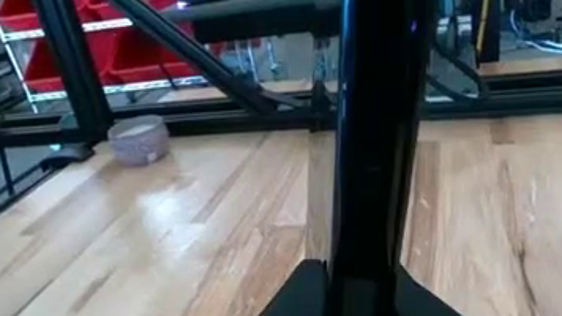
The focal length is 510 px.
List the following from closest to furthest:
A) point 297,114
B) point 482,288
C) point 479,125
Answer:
point 482,288 → point 479,125 → point 297,114

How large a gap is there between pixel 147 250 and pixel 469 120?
32.0cm

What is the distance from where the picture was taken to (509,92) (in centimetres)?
50.4

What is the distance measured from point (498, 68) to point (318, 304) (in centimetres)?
55.2

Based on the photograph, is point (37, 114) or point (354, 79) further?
point (37, 114)

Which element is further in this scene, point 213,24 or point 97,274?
point 213,24

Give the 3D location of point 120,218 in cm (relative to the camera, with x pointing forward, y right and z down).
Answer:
(43.9, -13.5, 5.2)

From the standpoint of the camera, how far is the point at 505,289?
276 mm

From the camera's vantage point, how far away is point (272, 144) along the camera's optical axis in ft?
1.737

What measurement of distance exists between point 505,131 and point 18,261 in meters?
0.424

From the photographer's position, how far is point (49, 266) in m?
0.392

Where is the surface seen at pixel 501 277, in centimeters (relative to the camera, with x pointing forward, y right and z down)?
(28.6, 12.6, 6.8)

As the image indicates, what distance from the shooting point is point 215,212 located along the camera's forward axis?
420 mm

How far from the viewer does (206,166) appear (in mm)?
509

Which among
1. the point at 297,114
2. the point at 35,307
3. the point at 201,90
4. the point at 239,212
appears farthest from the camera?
the point at 201,90

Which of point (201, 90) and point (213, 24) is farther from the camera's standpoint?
point (213, 24)

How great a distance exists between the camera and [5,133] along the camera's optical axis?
2.307 ft

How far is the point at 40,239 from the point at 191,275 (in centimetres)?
16.6

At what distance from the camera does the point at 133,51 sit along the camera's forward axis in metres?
2.704

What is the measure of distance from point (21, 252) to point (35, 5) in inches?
11.87

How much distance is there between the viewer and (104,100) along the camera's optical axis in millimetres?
634

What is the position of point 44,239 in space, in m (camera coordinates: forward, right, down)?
(0.432, -0.196, 0.068)

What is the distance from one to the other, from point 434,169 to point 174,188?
0.231 meters
